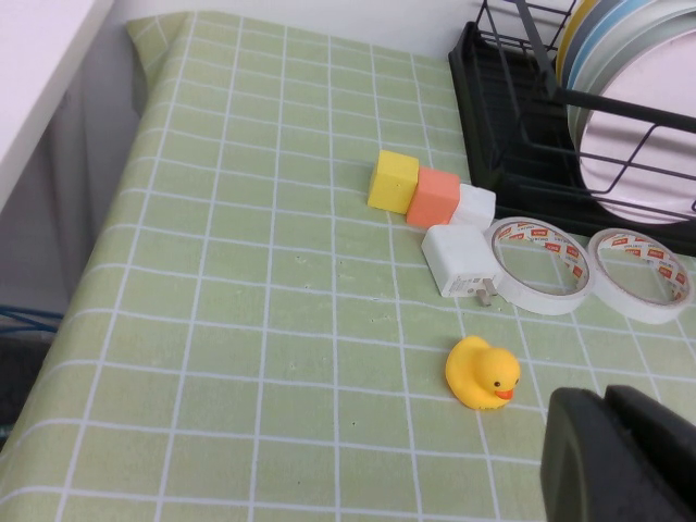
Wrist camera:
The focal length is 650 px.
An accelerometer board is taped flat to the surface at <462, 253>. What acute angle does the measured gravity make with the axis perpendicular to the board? 2 degrees
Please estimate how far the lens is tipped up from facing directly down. 46 degrees
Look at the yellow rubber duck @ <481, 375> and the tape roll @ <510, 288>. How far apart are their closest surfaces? 0.071 metres
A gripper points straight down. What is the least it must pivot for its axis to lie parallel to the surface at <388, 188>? 4 degrees
